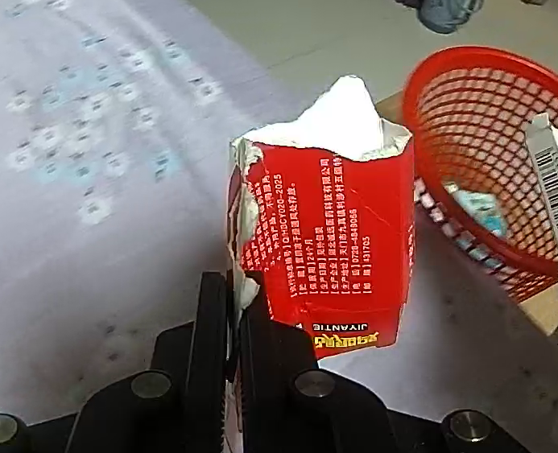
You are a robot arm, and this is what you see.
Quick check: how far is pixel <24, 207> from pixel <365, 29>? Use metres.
Roughly 1.635 m in a straight line.

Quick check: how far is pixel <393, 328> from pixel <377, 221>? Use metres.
Roughly 0.043 m in a straight line.

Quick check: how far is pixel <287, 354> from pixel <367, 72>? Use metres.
Roughly 1.567 m in a straight line.

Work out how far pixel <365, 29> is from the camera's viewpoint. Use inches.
Estimated at 66.0 in.

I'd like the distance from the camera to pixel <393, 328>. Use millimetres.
Around 159 mm.

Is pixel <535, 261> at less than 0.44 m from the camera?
Yes.

